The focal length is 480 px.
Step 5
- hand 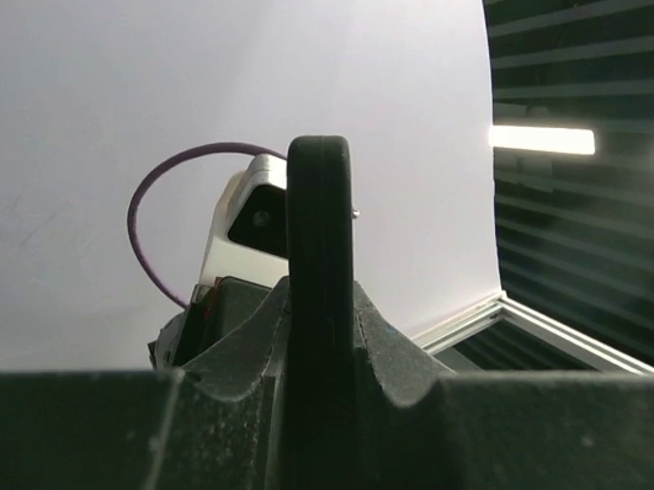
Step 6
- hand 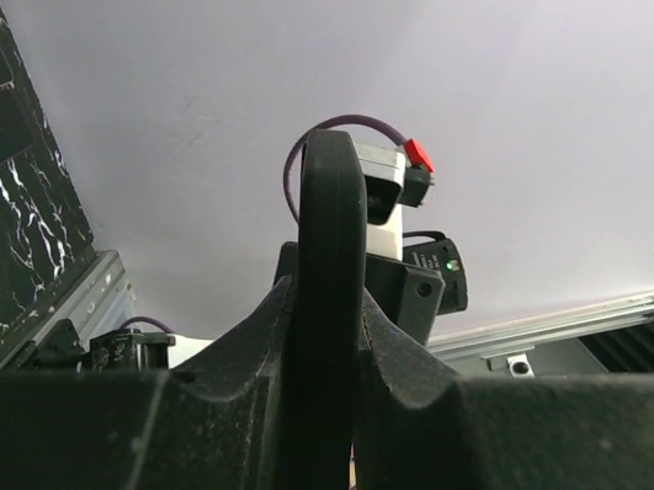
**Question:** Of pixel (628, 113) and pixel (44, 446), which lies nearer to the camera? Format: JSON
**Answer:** {"result": "pixel (44, 446)"}

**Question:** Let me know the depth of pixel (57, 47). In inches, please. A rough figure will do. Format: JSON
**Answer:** {"result_in": 25}

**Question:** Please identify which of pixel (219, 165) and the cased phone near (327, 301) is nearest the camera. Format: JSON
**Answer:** {"result": "cased phone near (327, 301)"}

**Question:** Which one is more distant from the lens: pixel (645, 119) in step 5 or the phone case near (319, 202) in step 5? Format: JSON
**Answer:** {"result": "pixel (645, 119) in step 5"}

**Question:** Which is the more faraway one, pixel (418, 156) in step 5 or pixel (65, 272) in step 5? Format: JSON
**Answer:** {"result": "pixel (418, 156) in step 5"}

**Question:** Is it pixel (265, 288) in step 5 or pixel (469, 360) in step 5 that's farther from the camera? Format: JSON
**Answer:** {"result": "pixel (469, 360) in step 5"}

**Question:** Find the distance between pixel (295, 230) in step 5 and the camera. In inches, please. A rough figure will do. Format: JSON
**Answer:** {"result_in": 4}

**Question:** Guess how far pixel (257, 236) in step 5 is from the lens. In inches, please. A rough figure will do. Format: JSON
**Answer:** {"result_in": 9}

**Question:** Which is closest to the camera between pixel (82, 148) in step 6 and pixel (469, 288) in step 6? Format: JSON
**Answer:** {"result": "pixel (82, 148) in step 6"}

